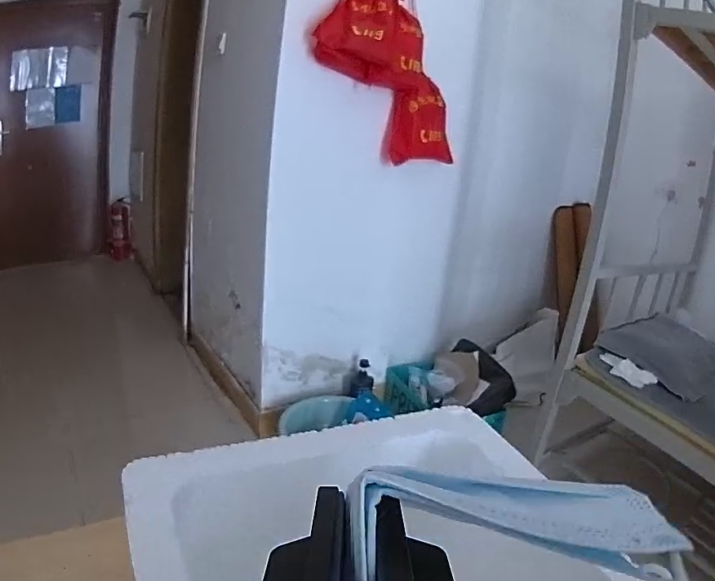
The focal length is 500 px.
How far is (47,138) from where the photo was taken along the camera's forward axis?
117.91 inches

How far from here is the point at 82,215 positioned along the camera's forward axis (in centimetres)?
331.6

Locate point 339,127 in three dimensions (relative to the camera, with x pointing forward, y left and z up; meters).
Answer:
(1.437, 0.053, 0.485)

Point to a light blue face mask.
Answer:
[523,512]

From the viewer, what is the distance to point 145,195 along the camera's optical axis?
2886 millimetres

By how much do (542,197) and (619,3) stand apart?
3.702 ft

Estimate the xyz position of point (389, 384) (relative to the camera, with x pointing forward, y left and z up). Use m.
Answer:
(1.852, -0.121, -0.351)

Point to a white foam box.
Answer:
(220, 498)

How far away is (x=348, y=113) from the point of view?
1435 millimetres

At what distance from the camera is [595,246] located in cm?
123.7

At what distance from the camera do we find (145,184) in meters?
2.831

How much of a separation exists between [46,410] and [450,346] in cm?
164.0

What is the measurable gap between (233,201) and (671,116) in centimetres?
183.4

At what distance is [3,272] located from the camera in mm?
3029

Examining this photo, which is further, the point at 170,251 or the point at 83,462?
the point at 170,251

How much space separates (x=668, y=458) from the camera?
5.064ft

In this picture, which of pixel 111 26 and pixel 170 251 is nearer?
pixel 170 251

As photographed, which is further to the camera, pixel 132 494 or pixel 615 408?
pixel 615 408

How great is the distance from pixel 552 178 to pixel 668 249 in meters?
0.598
